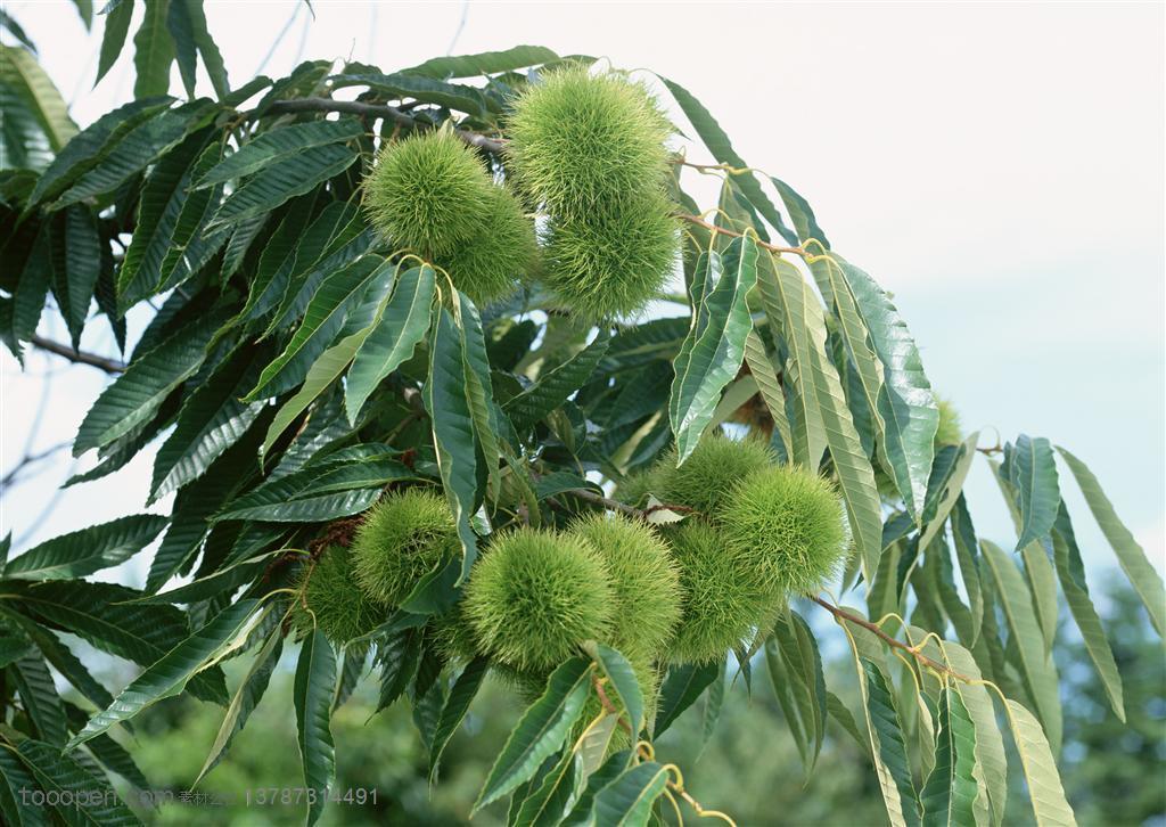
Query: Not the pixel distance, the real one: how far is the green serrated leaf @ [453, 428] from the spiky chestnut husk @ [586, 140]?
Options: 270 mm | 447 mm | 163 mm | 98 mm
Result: 163 mm
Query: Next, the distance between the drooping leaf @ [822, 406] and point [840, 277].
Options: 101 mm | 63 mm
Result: 63 mm
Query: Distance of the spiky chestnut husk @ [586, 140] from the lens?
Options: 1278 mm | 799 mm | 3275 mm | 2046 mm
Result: 799 mm
